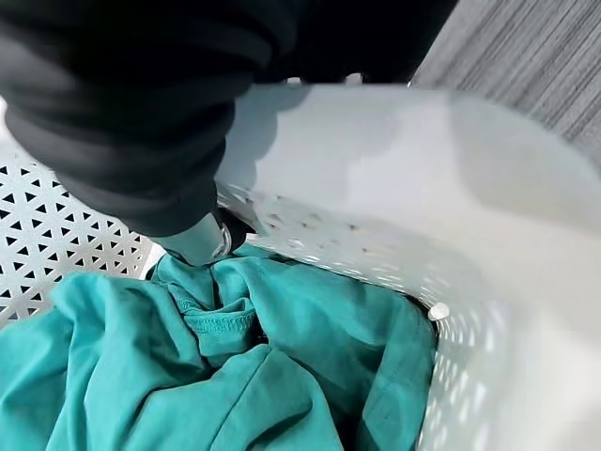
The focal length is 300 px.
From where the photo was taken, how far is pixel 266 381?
124mm

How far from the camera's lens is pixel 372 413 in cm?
12.5

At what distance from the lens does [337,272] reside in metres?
0.144

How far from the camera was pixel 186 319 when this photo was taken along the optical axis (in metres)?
0.152

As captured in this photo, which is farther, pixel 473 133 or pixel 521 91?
pixel 521 91

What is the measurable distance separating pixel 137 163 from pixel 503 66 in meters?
0.781

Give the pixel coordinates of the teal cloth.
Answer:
[188,377]

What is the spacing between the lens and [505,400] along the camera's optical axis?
74 mm

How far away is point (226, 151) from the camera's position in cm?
7.7

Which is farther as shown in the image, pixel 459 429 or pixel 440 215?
pixel 459 429

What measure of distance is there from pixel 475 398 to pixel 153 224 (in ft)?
0.348

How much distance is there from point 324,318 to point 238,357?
4.5 centimetres

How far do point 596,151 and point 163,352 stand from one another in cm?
70.5

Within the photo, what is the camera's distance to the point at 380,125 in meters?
0.060

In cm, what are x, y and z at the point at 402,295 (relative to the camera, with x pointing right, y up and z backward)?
(5.5, -2.6, -14.2)

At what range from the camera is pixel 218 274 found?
0.184 meters

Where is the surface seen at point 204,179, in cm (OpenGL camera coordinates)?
(-2.1, 1.5, -7.5)
